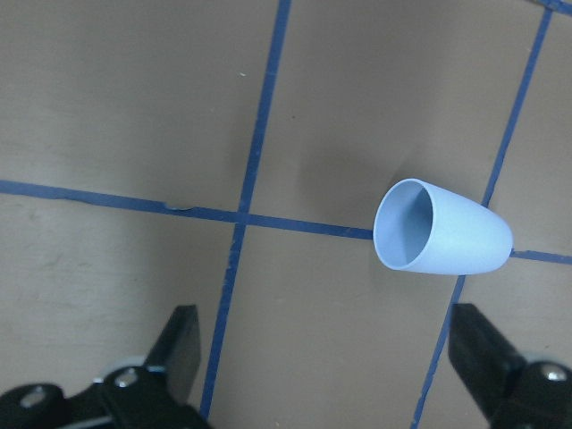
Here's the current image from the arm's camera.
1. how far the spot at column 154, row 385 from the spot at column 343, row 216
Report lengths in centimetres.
29.7
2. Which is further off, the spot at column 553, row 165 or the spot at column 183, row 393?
spot at column 553, row 165
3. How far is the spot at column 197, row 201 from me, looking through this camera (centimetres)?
34.6
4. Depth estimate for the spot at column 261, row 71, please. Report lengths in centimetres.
33.2
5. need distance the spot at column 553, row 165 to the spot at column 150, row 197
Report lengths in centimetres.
39.4
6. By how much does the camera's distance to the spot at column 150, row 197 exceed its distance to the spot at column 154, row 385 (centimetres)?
23.7
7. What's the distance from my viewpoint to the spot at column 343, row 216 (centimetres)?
38.3
